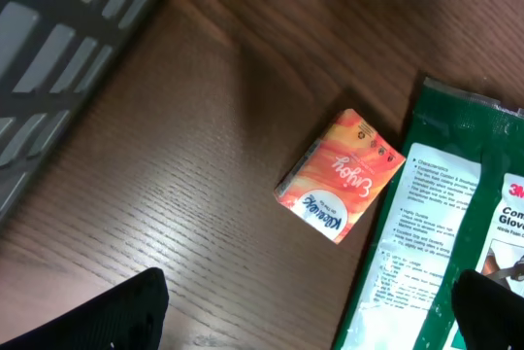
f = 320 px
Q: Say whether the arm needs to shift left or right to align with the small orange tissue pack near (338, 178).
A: Right.
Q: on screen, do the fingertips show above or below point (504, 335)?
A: Above.
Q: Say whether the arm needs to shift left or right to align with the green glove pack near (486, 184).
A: Right.
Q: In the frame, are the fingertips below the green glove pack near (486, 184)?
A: Yes.
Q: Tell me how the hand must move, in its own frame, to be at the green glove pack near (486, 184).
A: Right by 126 mm, down by 30 mm and forward by 123 mm.
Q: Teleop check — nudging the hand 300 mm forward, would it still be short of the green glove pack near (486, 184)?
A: No.
